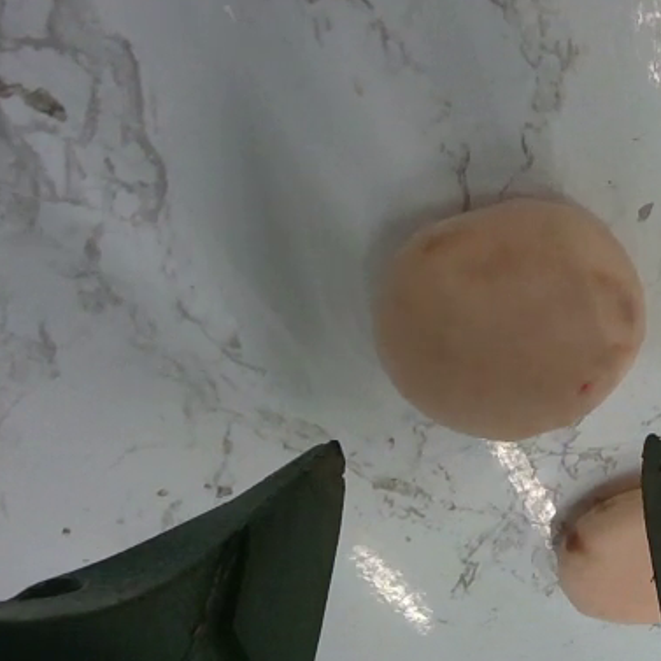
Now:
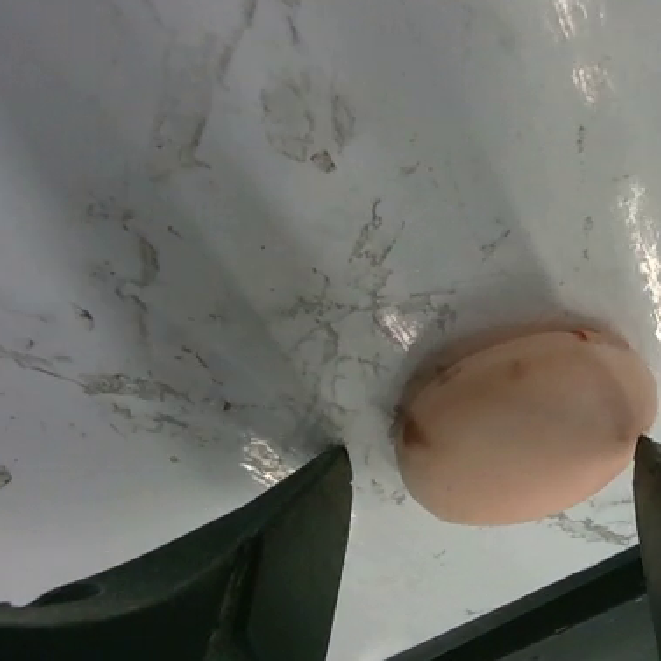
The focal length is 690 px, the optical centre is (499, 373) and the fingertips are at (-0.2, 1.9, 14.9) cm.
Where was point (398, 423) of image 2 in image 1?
[562, 534]
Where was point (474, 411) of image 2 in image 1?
[621, 533]
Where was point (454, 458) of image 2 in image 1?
[602, 565]
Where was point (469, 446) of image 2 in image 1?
[613, 557]
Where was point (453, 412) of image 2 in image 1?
[605, 532]
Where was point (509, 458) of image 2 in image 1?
[640, 572]
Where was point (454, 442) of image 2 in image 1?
[604, 554]
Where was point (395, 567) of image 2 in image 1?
[532, 648]
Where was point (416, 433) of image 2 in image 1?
[577, 543]
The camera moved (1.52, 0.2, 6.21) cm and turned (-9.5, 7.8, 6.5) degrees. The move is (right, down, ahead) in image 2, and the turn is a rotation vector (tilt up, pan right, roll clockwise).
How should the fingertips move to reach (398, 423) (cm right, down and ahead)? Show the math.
In image 1: (562, 534)
Lens distortion: small
With the camera's turn undone = (562, 534) rotated by (9.5, -7.8, -6.5) degrees = (478, 414)
Disparity in x = 478 − 398 = 80 px
Pixels from centre = 478 − 499 = -21 px
Depth = (focal length × move right − pixels from centre × move ahead) / disparity = (690 × 1.52 − (-21) × 6.21) / 80 = (1048.8 − (-130.41)) / 80 = 1179.21 / 80 = 14.7 cm
Right of the camera = (x − centre x) × depth / focal length = (398 − 499) × 14.7 / 690 = -2.2 cm
Down from the camera = (y − centre y) × depth / focal length = (423 − 373) × 14.7 / 690 = 1.1 cm
Offset = (right, down, depth) − fingertips = (-2.2, 1.1, 14.7) − (-0.2, 1.9, 14.9) = (-2.0, -0.8, -0.2) cm
If I closed now, would that point be between the fingertips? maybe
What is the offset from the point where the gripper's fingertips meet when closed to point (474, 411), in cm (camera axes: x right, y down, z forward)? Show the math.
In image 1: (621, 533)
Lens distortion: small
With the camera's turn undone = (621, 533) rotated by (9.5, -7.8, -6.5) degrees = (534, 405)
Disparity in x = 534 − 474 = 60 px
Pixels from centre = 534 − 499 = 35 px
Depth = (focal length × move right − pixels from centre × move ahead) / disparity = (690 × 1.52 − 35 × 6.21) / 60 = (1048.8 − 217.35) / 60 = 831.45 / 60 = 13.9 cm
Right of the camera = (x − centre x) × depth / focal length = (474 − 499) × 13.9 / 690 = -0.5 cm
Down from the camera = (y − centre y) × depth / focal length = (411 − 373) × 13.9 / 690 = 0.8 cm
Offset = (right, down, depth) − fingertips = (-0.5, 0.8, 13.9) − (-0.2, 1.9, 14.9) = (-0.3, -1.1, -1.0) cm
If I closed now, would that point be between the fingertips? maybe
